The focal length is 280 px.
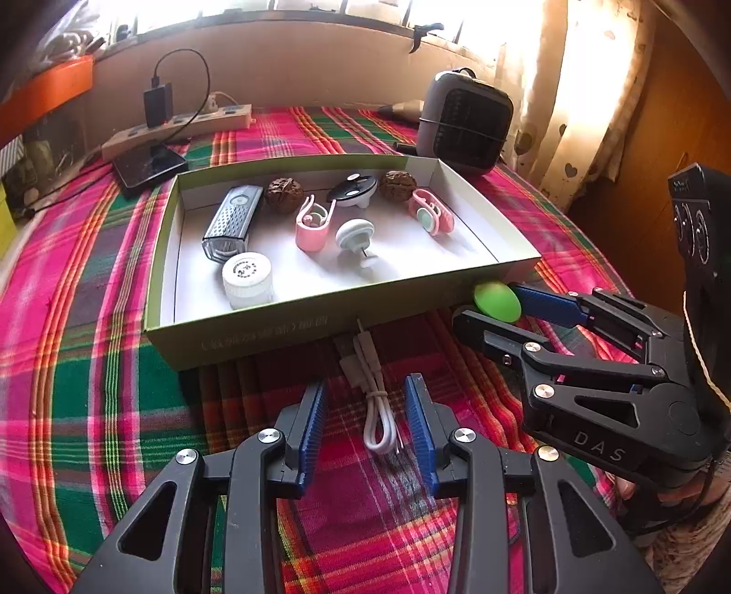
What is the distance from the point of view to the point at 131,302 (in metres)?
0.131

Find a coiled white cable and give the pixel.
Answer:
[375, 402]

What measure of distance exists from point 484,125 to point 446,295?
0.269 metres

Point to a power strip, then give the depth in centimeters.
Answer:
[183,128], 28.1 centimeters

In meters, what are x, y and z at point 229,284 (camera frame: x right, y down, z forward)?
(-0.069, -0.013, 0.130)

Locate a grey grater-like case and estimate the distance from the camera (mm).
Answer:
(233, 220), 153 mm

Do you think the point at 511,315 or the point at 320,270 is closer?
the point at 511,315

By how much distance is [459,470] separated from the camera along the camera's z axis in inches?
2.65

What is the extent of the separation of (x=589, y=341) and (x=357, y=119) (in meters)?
0.492

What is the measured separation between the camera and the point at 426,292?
0.147 meters

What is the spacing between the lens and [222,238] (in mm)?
144

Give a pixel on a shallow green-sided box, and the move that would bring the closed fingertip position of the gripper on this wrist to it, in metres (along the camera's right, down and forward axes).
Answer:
[256, 329], offset (-0.046, -0.027, -0.017)

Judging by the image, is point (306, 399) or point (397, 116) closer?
point (306, 399)

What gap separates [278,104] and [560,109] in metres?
0.761

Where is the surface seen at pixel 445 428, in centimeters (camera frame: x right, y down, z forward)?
(2.6, 3.8, 8.3)

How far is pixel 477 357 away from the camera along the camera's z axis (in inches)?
6.19

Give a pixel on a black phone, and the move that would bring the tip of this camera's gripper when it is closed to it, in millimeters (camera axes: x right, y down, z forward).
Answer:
(149,165), offset (-246, -200, 87)

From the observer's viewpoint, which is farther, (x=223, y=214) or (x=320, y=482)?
(x=223, y=214)

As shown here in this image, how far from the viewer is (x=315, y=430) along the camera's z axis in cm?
9.1

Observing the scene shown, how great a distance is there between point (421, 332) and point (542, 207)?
0.348m

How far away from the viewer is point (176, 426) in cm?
10.1

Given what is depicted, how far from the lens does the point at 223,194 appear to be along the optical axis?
0.191 m

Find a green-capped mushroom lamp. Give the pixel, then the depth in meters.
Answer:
(497, 302), 0.145 meters
